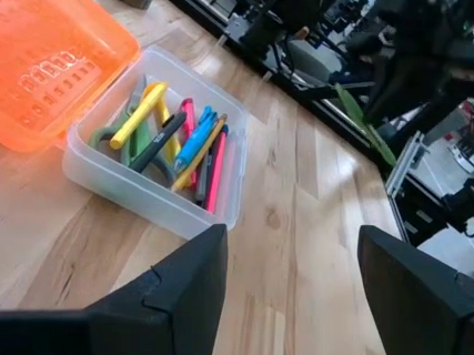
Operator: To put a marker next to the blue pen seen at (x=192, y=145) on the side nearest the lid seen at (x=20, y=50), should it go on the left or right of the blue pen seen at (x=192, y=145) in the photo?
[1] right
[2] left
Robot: [2] left
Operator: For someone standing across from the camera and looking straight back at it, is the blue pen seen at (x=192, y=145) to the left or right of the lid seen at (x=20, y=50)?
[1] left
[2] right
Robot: [1] left
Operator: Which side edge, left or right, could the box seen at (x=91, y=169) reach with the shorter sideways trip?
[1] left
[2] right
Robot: [1] left
